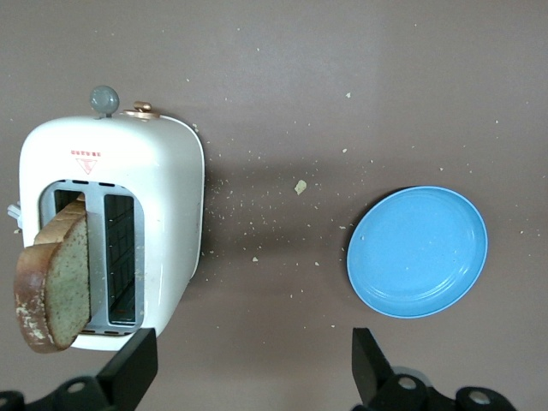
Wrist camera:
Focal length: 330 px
In a coordinate system for this image where y increases upward, would the bread slice at 52,280 get a lower y value than the toaster at 134,162?

Yes.

Which way must the camera pan, left or right, for the bread slice at 52,280 to arrive at the middle of the frame?

Left.

After a pan to centre the toaster at 134,162 that goes twice as far as needed, on which side of centre does the toaster at 134,162 end up, left or right?

Right.

Is a small rightward camera yaw a good way to centre the blue plate at 417,250?

Yes.

Gripper's leading side when heading for the bread slice at 52,280, camera view: left or right?

Left.

